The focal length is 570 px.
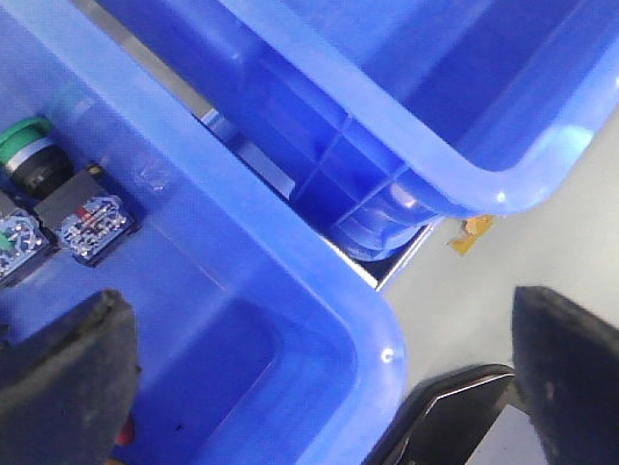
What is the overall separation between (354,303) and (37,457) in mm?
111

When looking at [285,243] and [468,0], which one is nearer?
[285,243]

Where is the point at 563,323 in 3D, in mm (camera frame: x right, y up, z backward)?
(38, -13, -86)

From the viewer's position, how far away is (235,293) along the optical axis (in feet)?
1.039

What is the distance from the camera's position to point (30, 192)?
0.953 feet

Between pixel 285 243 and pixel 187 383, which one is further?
pixel 187 383

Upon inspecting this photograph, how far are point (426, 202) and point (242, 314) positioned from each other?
15.0 centimetres

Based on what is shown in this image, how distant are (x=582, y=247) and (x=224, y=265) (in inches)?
42.99

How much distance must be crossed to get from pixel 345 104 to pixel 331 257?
51mm

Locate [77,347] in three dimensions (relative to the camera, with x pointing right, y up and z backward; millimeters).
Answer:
(-32, -15, -80)

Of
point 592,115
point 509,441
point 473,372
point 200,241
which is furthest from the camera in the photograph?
point 473,372

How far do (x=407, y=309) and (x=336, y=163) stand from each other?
2.940 ft

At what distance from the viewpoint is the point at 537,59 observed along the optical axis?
1.239 feet

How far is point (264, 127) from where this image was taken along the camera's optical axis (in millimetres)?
279

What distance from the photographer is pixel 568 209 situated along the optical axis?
119.1 centimetres

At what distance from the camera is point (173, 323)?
1.035 ft

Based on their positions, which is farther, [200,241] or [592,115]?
[200,241]

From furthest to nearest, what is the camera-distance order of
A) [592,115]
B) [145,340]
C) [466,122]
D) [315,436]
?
[466,122] > [145,340] > [592,115] > [315,436]

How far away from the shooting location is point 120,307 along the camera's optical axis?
3.63 inches

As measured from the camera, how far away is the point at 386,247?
31.3cm

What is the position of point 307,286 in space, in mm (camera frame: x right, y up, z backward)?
(-1, -16, -174)

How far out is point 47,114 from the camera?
283 mm

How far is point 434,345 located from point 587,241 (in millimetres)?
400
